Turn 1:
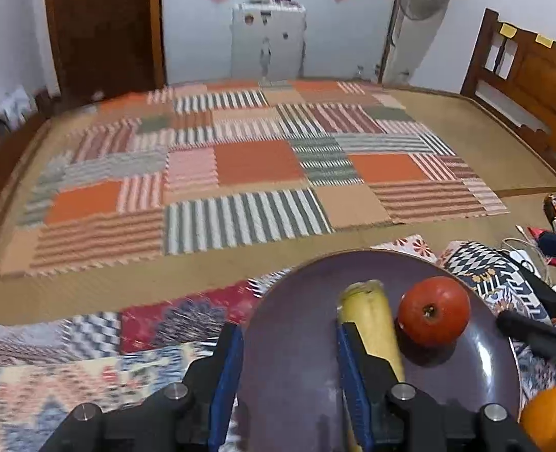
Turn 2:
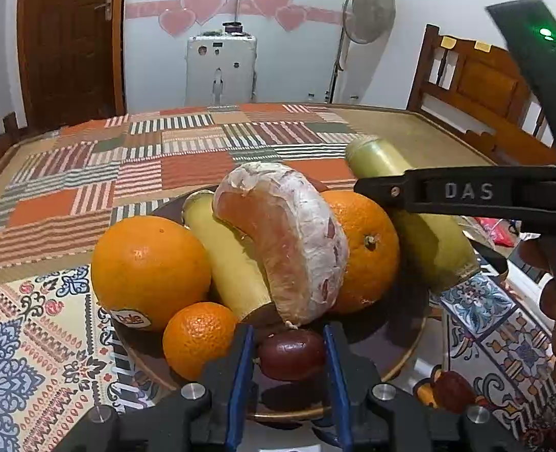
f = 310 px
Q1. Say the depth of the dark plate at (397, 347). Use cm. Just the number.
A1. 14.2

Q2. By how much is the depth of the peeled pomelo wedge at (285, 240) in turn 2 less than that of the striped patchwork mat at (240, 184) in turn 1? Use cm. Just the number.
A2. 49.6

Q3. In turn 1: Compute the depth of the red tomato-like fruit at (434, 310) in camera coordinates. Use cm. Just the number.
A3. 16.7

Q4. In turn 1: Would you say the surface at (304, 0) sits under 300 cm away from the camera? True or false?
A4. True

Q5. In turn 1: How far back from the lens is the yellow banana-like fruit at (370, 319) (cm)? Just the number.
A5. 17.0

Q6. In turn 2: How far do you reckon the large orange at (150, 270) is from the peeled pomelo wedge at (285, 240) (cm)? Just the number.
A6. 6.0

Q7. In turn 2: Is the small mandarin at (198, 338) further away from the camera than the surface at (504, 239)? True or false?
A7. False

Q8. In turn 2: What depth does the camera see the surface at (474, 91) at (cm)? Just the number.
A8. 112.9

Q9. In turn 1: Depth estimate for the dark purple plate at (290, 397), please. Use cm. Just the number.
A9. 16.2

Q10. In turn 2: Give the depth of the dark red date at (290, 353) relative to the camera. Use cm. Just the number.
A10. 10.7

